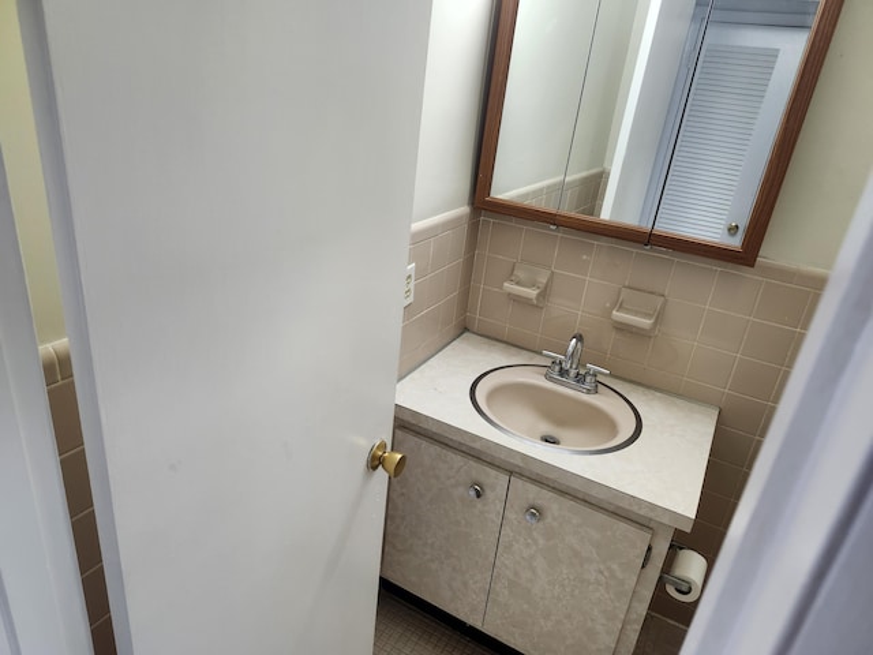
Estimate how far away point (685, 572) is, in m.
1.271
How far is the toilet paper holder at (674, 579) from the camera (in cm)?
126.9
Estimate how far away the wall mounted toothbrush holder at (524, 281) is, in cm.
165.0
